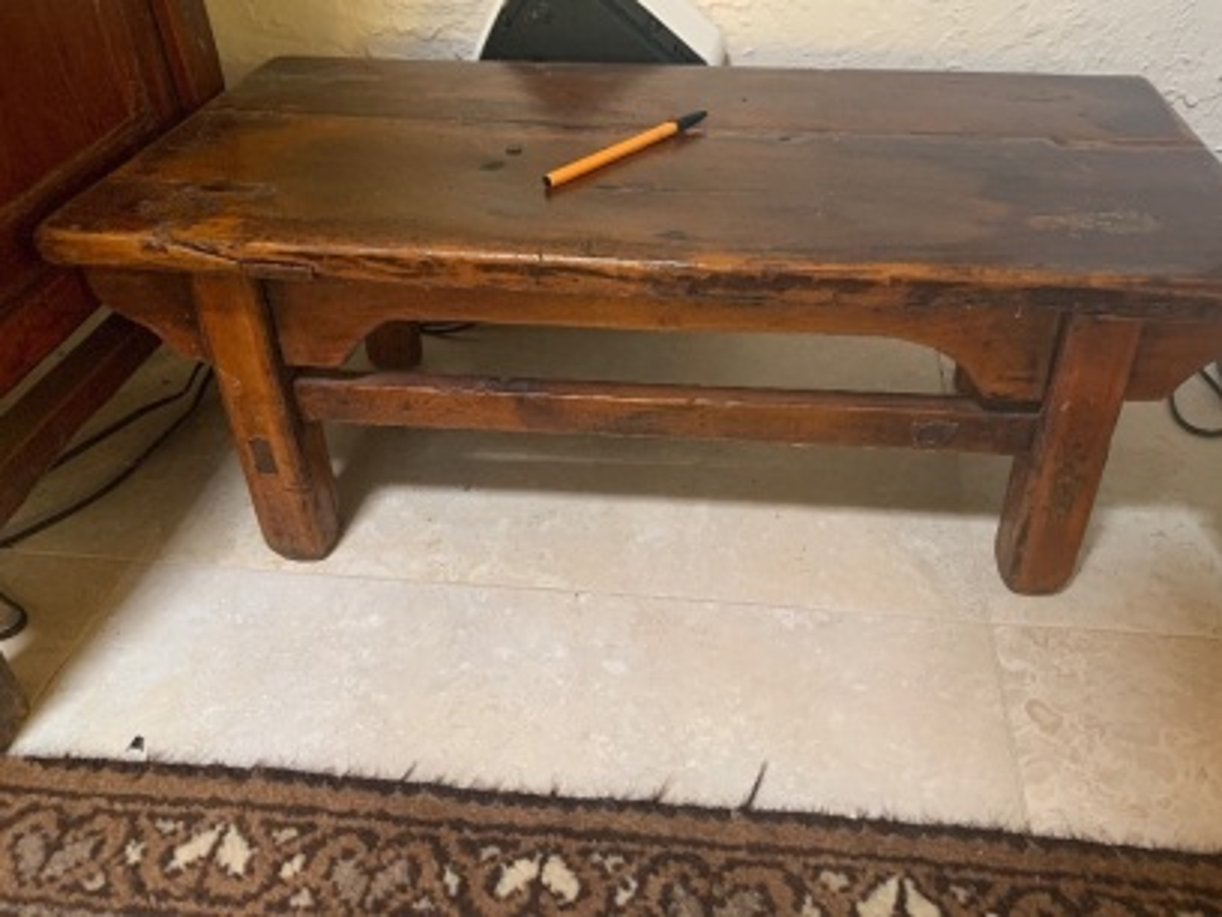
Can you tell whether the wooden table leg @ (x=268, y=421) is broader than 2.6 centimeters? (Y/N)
Y
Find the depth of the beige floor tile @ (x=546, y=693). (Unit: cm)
About 94.1 centimeters
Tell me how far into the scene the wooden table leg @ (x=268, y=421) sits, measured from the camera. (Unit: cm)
About 96.4 centimeters
